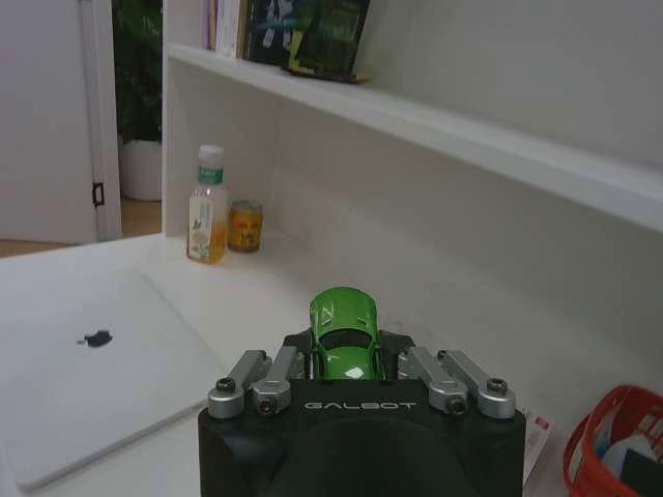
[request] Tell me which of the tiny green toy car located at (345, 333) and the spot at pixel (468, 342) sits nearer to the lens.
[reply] The closer one is the tiny green toy car located at (345, 333).
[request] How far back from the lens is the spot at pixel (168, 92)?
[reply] 62.8 centimetres, roughly.
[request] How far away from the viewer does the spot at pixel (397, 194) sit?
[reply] Maybe 61.7 centimetres.
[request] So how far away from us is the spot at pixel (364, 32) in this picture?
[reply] Around 61.4 centimetres.
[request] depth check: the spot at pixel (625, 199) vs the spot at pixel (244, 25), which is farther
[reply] The spot at pixel (244, 25) is deeper.
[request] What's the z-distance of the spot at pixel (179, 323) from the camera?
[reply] 53.7 centimetres.
